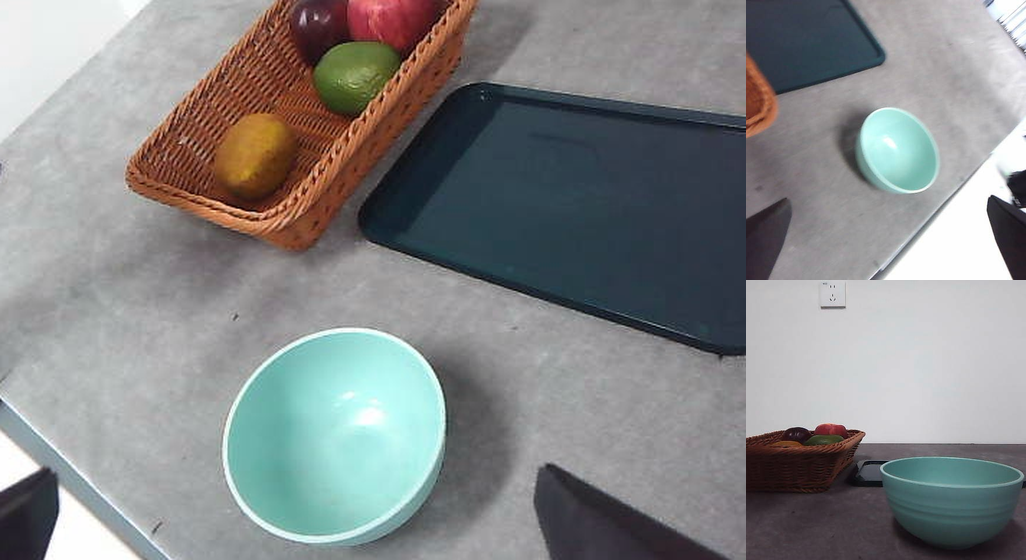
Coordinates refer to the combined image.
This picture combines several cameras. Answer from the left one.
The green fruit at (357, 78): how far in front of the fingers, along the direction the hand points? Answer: 42.4 centimetres forward.
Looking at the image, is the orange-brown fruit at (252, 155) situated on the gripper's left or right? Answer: My answer: left.
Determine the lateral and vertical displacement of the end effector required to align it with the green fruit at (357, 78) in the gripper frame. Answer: 4.6 centimetres to the right and 7.2 centimetres up, roughly.
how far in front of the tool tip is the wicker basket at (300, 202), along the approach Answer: Estimated 32.4 centimetres.
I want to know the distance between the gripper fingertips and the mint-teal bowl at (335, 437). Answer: I estimate 26.8 centimetres.
